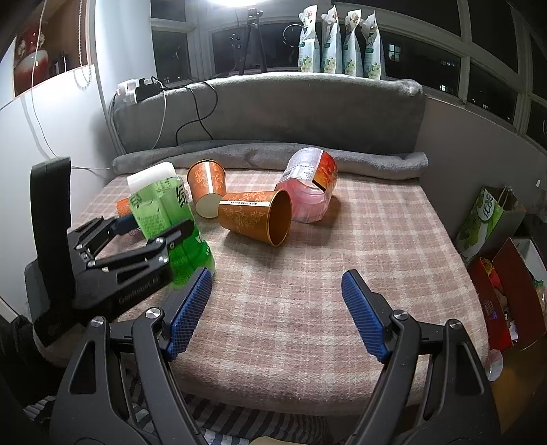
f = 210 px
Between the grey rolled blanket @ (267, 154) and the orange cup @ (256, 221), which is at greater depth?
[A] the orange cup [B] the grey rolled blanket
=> B
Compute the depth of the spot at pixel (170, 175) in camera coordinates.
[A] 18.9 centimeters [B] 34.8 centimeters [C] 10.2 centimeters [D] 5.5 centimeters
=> B
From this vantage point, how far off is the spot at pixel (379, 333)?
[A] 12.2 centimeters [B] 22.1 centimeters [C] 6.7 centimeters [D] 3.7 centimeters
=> C
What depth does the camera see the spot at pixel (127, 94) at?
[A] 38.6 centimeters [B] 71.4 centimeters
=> A
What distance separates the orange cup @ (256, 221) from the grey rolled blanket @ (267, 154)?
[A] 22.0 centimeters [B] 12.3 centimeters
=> A
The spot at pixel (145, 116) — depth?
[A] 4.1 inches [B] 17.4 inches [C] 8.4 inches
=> B
